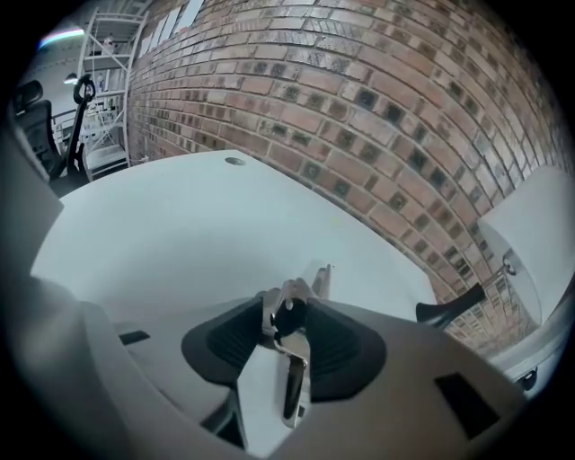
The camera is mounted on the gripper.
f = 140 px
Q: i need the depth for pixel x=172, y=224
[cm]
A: About 14.0 centimeters from the camera.
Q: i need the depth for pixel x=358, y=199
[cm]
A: About 34.6 centimeters from the camera.
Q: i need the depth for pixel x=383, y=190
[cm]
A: About 30.5 centimeters from the camera.
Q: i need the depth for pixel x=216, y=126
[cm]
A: About 40.6 centimeters from the camera.
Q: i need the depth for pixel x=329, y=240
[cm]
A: About 23.5 centimeters from the camera.
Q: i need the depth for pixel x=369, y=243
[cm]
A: About 28.7 centimeters from the camera.
